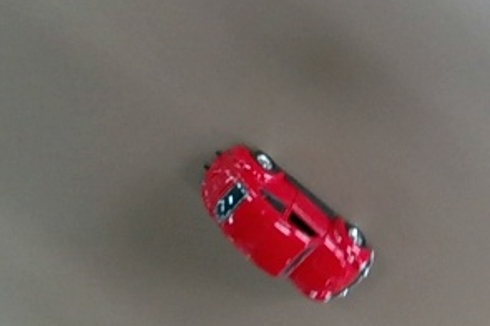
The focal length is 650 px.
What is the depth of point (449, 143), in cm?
36.6
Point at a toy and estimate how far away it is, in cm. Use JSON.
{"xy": [296, 238], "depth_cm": 34.3}
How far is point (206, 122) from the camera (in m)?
0.384
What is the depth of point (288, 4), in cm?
35.2
